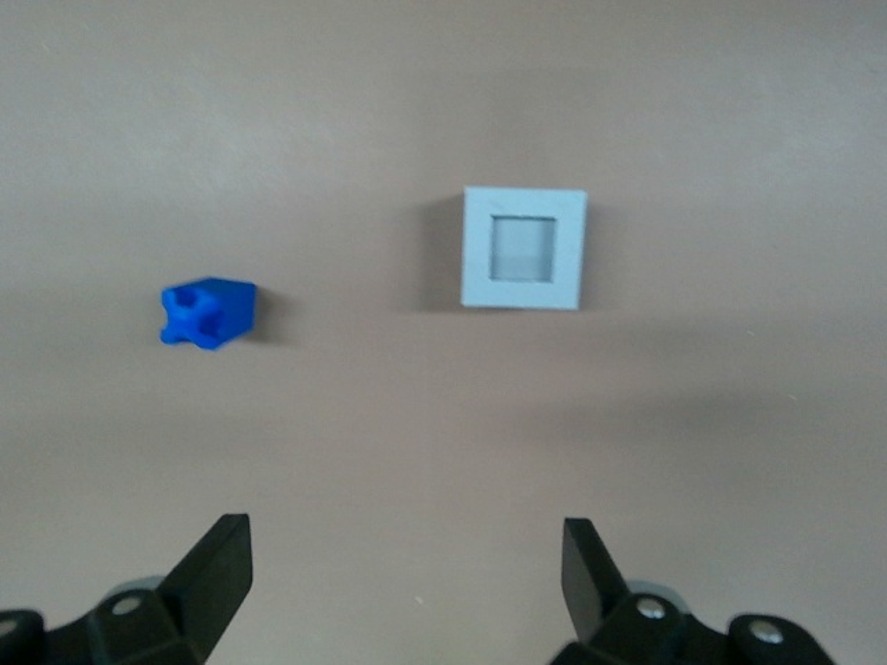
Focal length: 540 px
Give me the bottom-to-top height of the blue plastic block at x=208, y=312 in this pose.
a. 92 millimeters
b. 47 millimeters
a.
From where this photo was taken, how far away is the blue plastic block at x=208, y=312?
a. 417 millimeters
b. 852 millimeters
a.
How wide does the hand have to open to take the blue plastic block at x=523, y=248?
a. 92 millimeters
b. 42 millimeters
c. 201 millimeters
a.
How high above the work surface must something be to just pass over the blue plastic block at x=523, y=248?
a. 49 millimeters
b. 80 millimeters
b.
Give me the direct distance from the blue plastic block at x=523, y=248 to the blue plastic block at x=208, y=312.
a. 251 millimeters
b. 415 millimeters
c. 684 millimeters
a.
